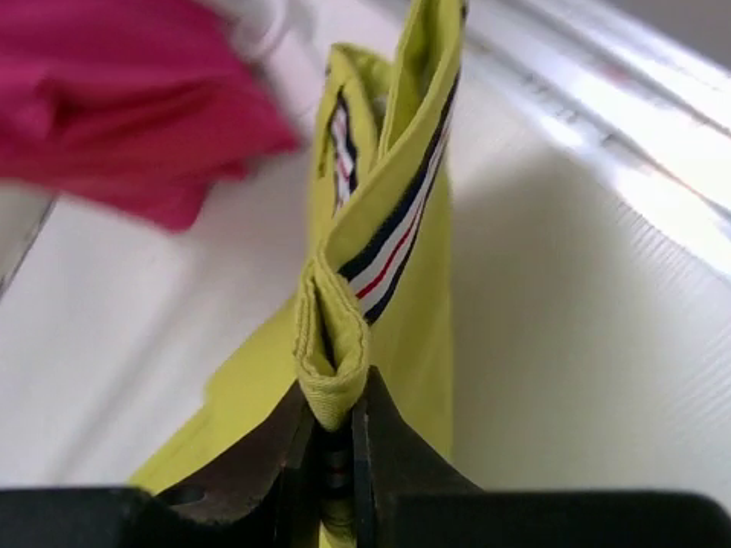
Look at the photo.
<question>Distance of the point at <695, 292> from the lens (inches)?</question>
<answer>Depth: 10.5 in.</answer>
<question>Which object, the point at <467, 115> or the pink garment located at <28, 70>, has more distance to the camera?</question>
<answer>the point at <467, 115></answer>
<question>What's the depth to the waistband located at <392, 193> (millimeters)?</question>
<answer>About 154 mm.</answer>
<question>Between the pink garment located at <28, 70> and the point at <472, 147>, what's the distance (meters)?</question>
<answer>My estimate is 0.219 m.</answer>
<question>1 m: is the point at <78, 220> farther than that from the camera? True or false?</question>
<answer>false</answer>
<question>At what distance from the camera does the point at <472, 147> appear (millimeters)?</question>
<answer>About 342 mm from the camera.</answer>
